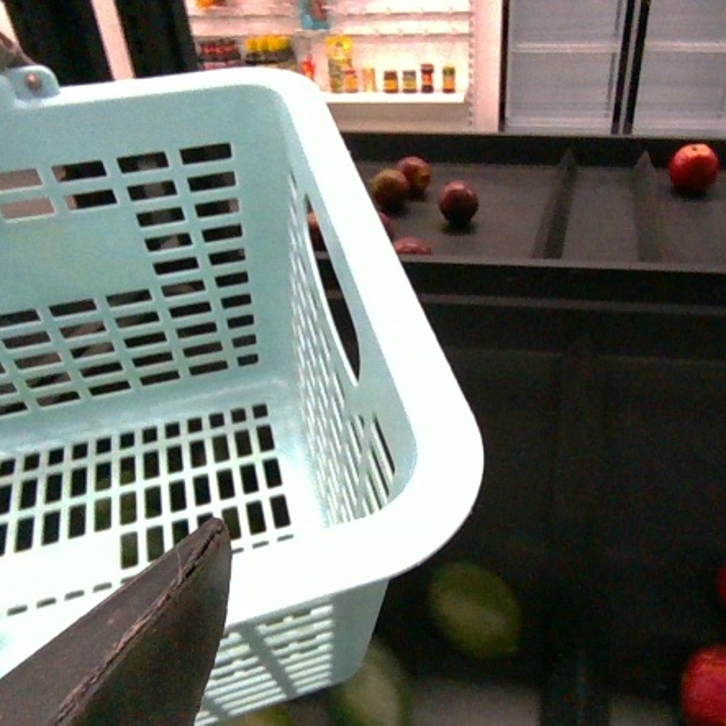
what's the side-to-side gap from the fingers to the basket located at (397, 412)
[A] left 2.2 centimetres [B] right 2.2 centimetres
[A] left 2.2 centimetres
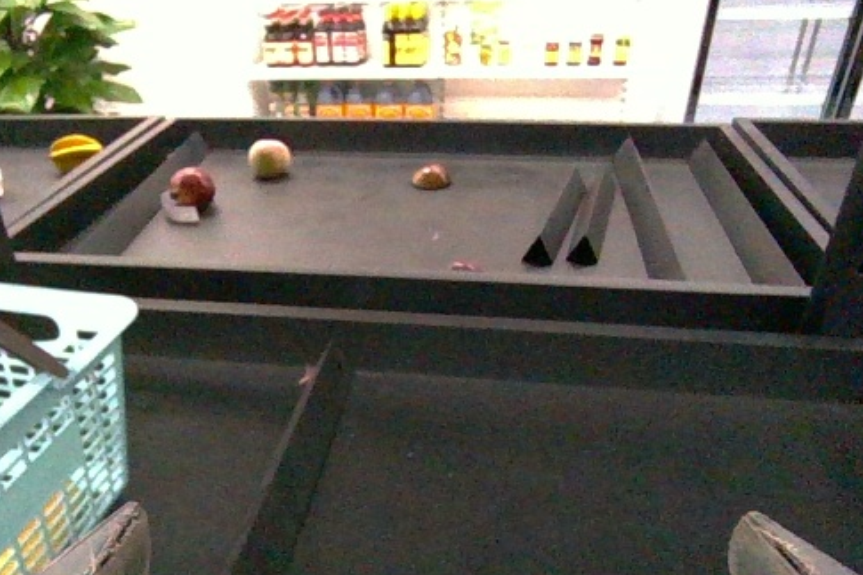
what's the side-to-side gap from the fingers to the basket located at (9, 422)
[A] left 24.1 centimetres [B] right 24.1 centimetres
[A] left 24.1 centimetres
